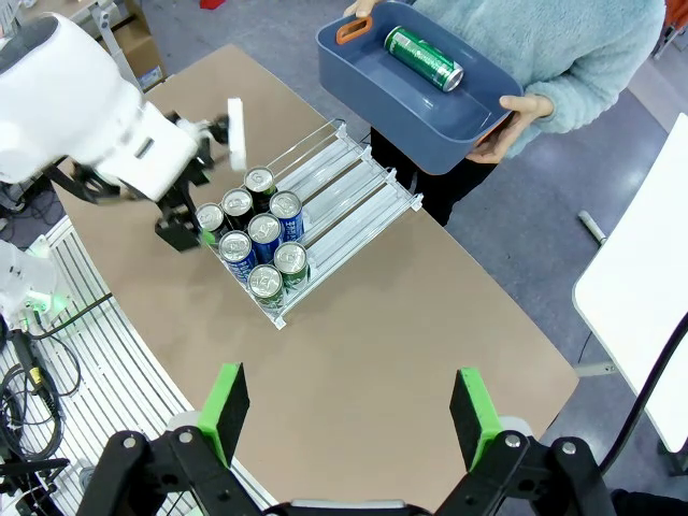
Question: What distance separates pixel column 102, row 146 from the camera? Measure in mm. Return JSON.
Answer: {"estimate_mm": 274}

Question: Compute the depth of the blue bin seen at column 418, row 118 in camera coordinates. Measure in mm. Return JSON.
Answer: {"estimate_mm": 505}

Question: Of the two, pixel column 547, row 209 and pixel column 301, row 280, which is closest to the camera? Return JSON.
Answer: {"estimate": "pixel column 301, row 280"}

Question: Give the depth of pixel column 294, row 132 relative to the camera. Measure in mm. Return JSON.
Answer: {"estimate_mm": 815}

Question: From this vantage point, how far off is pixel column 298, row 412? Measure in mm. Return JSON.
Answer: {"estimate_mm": 655}

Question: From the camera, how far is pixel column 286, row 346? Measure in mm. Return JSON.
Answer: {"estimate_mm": 687}

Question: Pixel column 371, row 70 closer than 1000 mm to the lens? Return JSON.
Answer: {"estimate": true}

